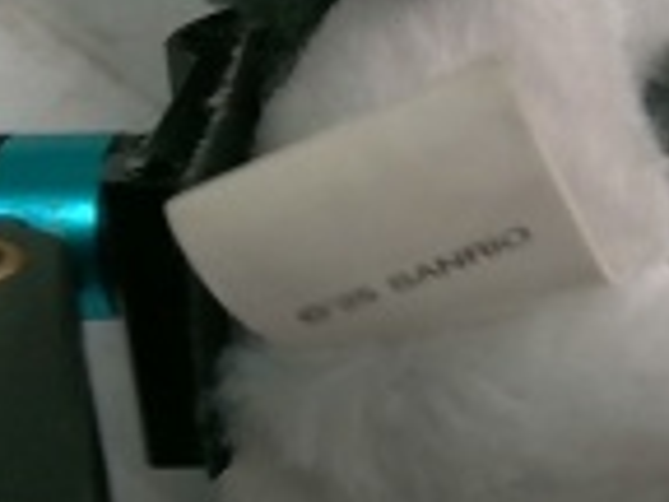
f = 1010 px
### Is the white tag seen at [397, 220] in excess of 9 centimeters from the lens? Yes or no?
No.

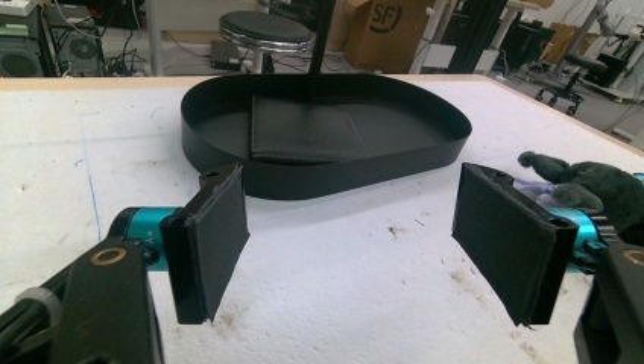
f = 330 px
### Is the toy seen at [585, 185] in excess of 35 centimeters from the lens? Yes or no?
No.

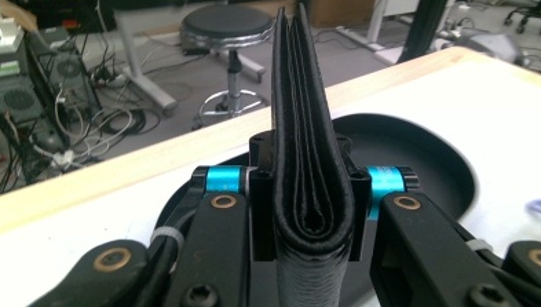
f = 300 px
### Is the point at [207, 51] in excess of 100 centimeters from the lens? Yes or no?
Yes.

